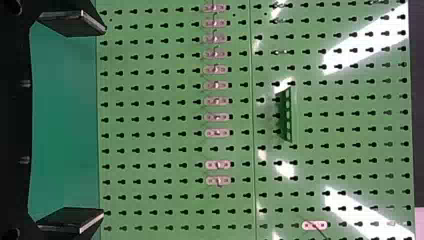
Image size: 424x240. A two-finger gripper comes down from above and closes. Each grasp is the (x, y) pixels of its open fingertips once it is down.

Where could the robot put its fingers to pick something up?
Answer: [[279, 115], [301, 113]]

